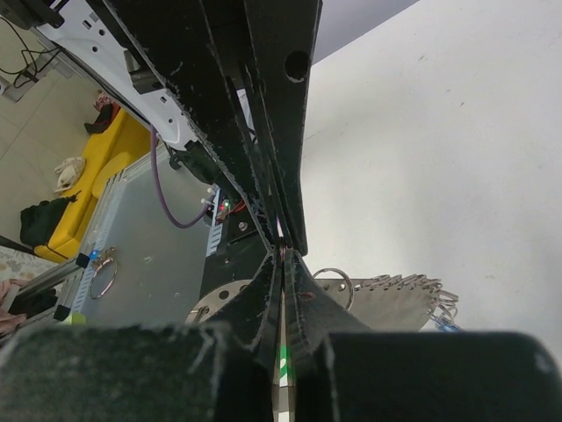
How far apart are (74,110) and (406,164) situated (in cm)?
321.2

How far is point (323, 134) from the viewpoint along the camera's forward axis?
586 millimetres

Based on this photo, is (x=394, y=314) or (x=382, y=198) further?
(x=382, y=198)

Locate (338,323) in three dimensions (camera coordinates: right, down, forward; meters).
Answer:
(0.012, 0.024, 0.079)

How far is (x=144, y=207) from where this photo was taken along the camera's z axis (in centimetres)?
82.1

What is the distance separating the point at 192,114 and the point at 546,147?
1.231 ft

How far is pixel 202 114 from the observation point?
117 mm

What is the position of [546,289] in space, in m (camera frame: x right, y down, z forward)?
(0.211, 0.062, 0.294)

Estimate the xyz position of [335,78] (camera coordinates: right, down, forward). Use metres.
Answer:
(0.094, -0.229, 0.655)

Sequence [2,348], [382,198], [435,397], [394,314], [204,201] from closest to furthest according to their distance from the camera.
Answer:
[435,397], [394,314], [382,198], [204,201], [2,348]

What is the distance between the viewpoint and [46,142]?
2.742 m

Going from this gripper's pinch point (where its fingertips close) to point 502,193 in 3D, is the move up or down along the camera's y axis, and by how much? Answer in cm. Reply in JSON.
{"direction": "up", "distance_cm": 3.6}

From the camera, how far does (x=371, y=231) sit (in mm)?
428

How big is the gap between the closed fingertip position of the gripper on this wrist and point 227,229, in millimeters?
447

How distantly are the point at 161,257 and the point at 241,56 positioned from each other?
0.603 metres

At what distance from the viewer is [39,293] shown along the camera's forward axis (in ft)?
2.929

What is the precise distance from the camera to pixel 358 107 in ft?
1.873

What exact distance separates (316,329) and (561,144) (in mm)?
389

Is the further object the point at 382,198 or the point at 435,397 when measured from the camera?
the point at 382,198

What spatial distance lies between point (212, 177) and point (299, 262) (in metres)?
0.465

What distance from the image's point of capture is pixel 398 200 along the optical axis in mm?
430

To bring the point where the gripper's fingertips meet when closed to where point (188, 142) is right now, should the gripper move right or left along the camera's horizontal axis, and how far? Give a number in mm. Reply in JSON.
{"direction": "left", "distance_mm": 129}

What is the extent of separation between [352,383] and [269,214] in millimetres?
112

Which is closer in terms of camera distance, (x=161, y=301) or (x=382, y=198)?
(x=382, y=198)

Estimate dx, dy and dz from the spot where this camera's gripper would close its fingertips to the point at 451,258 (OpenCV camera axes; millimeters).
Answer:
(161, 26, 206)

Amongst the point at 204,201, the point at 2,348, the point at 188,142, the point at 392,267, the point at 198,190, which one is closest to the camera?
the point at 392,267

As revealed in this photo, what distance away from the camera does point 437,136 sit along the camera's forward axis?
44.7 cm
